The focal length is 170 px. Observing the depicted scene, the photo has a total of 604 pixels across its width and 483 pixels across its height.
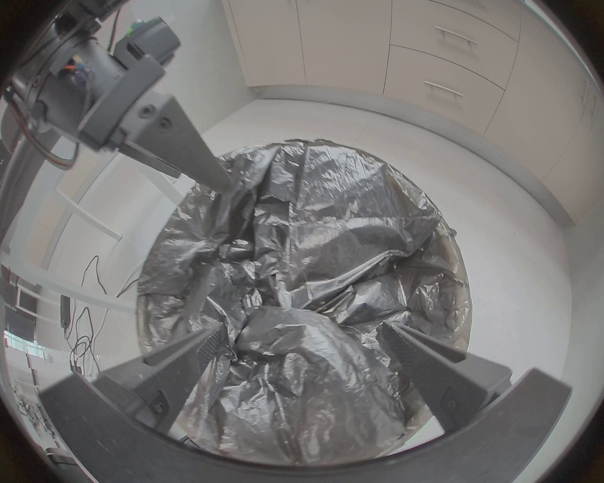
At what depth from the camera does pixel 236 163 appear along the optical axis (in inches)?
4.78

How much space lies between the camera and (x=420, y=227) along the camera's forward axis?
0.100m

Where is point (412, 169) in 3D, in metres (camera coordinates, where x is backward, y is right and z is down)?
(-0.450, 0.355, -0.232)

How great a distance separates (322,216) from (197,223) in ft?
0.317

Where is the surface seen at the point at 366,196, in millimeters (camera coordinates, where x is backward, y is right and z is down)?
(-114, 47, -33)

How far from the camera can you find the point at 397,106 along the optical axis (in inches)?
21.49

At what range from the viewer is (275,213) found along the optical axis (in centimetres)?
12.5

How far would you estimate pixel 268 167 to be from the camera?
0.126 meters

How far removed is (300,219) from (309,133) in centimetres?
62.5

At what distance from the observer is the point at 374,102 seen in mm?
587

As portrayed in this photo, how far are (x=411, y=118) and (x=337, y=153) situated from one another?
0.805 meters

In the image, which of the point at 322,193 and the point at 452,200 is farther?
the point at 452,200

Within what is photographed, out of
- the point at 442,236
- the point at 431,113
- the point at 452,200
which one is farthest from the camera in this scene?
the point at 431,113

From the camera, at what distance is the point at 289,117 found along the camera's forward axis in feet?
2.203

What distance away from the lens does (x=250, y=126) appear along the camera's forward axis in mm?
671

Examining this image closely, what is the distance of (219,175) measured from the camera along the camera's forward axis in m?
0.090

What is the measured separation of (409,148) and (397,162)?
11.8 cm

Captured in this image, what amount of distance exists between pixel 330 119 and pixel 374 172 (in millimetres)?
704

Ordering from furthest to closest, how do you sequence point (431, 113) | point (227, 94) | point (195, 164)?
point (227, 94) → point (431, 113) → point (195, 164)

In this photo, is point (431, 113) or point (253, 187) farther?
point (431, 113)

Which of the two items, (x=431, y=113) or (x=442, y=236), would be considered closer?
(x=442, y=236)

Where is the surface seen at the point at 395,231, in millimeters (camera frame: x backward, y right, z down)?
(-104, 64, -7)

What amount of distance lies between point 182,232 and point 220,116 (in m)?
1.002
